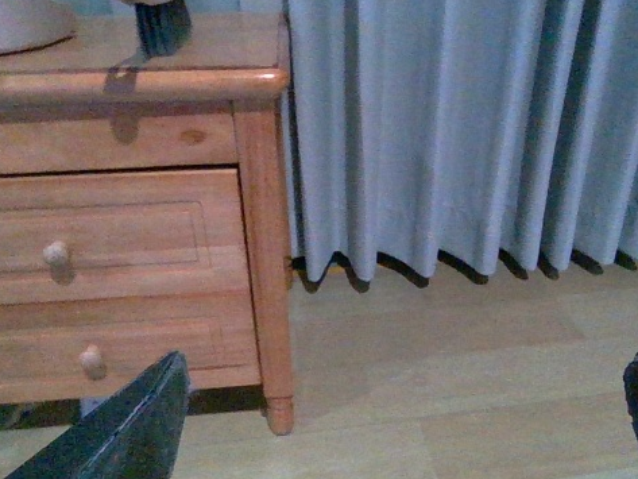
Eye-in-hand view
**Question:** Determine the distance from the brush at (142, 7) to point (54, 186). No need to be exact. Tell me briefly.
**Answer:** About 207 millimetres.

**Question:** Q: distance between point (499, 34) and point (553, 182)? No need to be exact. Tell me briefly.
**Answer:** My estimate is 293 millimetres.

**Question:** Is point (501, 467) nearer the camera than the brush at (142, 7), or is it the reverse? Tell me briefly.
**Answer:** Going with the brush at (142, 7).

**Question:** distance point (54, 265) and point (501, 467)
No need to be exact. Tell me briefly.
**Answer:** 614 millimetres

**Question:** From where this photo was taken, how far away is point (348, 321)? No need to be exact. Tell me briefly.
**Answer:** The depth is 1009 millimetres.

